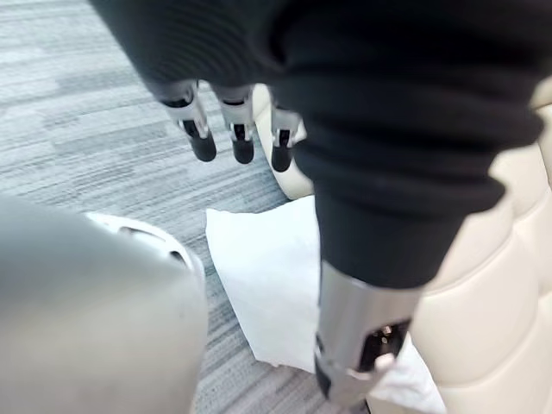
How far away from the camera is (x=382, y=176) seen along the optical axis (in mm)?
50

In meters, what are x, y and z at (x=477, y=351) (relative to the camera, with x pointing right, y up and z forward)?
(0.285, -0.200, 0.381)

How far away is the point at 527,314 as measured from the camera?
1.318ft

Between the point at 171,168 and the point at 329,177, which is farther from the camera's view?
the point at 171,168

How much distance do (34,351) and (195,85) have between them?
0.376 feet

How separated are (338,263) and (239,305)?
51.7 cm

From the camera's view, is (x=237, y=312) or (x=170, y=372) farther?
(x=237, y=312)

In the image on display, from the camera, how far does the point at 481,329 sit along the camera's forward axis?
0.377 m

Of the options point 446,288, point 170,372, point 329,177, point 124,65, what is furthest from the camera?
point 124,65

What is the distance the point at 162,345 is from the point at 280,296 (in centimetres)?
31.5

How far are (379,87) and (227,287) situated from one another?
55.5 cm

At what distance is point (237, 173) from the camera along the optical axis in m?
0.618

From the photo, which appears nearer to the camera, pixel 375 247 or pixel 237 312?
pixel 375 247

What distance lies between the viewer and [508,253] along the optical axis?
15.62 inches

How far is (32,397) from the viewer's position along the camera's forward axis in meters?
0.088

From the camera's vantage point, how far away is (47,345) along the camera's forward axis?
9.3 cm

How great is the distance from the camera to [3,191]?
1.434 feet

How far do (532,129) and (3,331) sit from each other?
0.157 metres

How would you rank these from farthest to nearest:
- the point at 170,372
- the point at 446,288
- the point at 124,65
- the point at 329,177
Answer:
1. the point at 124,65
2. the point at 446,288
3. the point at 170,372
4. the point at 329,177

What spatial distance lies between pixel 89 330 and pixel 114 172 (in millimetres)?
498

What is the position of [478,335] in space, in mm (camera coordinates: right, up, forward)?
(284, -175, 378)

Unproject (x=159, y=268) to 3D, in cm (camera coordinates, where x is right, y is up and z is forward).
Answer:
(-6.0, -2.6, 12.6)

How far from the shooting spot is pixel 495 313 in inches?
14.89
